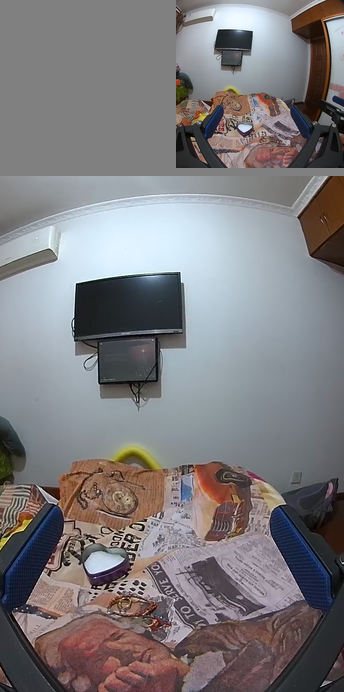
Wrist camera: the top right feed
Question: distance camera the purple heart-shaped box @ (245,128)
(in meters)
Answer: Somewhere near 0.402 m.

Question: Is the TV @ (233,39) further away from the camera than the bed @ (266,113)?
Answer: yes

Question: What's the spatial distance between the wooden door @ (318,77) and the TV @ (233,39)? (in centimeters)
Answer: That's roughly 216.2 cm.

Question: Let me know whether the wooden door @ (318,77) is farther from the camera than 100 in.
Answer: no

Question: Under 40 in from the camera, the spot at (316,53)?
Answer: no

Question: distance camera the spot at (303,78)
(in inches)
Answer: Around 80.4 in.

